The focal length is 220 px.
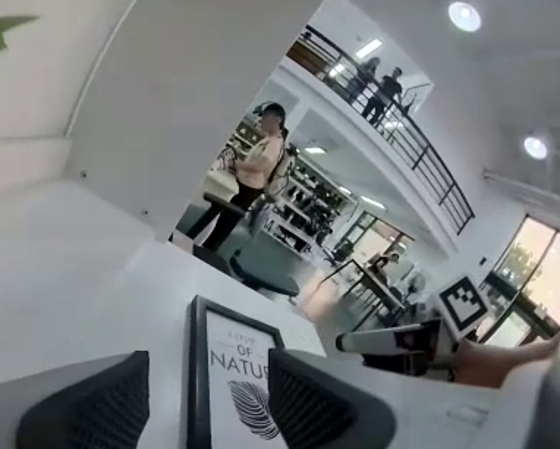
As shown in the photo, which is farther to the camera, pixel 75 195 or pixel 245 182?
pixel 245 182

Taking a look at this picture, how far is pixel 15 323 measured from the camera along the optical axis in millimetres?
76

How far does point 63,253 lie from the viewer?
157 mm

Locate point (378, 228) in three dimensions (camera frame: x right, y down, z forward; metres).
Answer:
(2.051, 0.054, 4.661)

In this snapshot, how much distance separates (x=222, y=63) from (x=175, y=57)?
0.068m

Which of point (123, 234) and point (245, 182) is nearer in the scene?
point (123, 234)

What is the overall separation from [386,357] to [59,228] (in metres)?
0.421

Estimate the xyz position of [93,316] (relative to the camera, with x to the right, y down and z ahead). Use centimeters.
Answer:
(-15.8, 8.0, 13.7)

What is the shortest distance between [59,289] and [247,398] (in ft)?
0.701

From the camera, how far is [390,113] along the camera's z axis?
3.845 m

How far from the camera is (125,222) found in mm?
280

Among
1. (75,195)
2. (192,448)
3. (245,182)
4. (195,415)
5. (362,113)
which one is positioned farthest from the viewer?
(362,113)

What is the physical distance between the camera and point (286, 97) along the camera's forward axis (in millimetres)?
3435

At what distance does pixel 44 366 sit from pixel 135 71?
0.373m

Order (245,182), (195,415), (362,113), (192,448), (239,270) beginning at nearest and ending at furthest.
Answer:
(192,448), (195,415), (239,270), (245,182), (362,113)

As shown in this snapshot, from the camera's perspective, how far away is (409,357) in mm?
237

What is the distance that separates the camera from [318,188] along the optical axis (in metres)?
4.121

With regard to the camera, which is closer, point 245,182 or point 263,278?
point 263,278

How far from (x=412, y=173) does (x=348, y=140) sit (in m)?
1.400

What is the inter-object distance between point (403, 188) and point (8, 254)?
4.760 metres

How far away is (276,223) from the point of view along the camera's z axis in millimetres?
3939

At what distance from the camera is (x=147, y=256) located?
26.2cm

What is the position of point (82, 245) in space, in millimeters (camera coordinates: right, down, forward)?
(-220, 20, 185)
